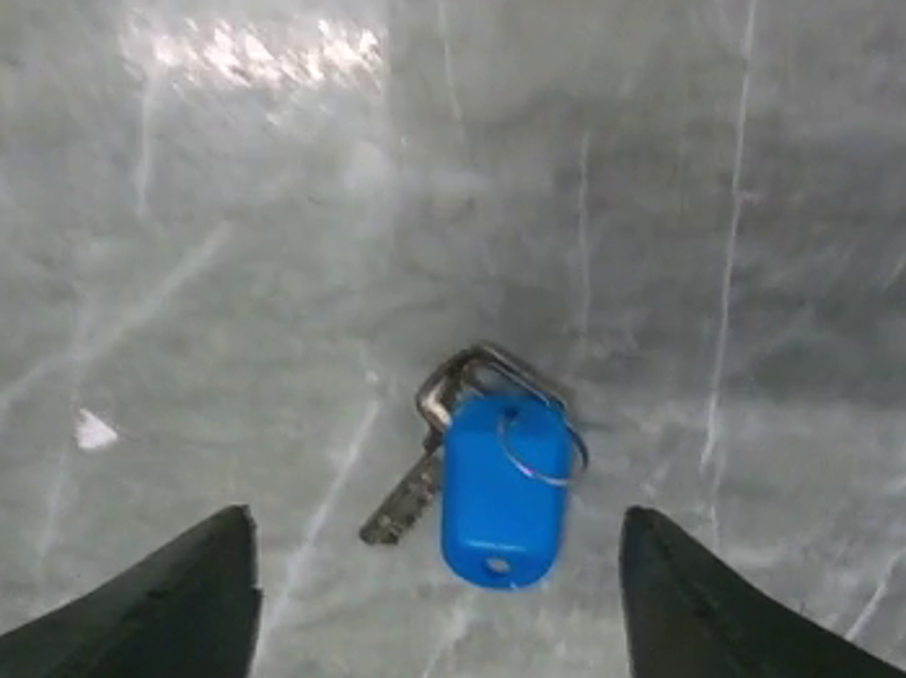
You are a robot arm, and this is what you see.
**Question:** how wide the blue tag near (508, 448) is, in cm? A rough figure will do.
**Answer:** 2

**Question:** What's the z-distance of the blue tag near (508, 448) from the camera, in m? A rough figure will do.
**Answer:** 0.18

